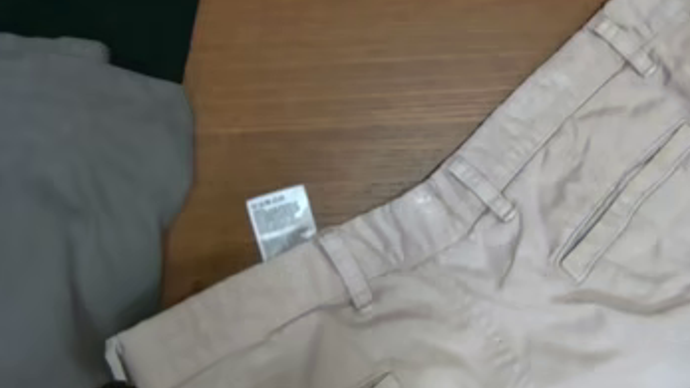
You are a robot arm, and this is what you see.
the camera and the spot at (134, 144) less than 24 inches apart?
Yes.
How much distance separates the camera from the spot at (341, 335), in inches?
16.0
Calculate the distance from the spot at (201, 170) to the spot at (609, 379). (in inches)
11.5
